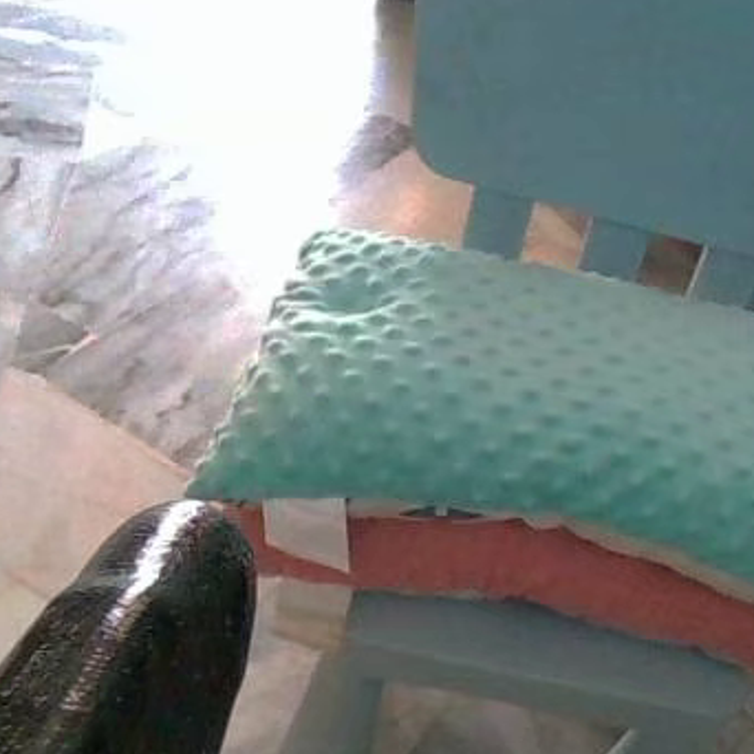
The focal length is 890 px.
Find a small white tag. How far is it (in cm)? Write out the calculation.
Pixel: (305, 530)
Edge pixels: (265, 535), (347, 535)
Size in the image = 347 - 265 = 82 px
True size ≈ 4.9 cm
Depth = focal length · true size / size in the image = 890 · 4.9 / 82 = 53.2 cm
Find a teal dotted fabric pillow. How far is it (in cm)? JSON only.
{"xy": [422, 375], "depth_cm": 52.5}
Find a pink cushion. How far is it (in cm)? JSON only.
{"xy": [554, 569], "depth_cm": 56.9}
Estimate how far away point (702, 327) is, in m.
0.601
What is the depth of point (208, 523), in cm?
9.4
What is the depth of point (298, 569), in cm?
54.8
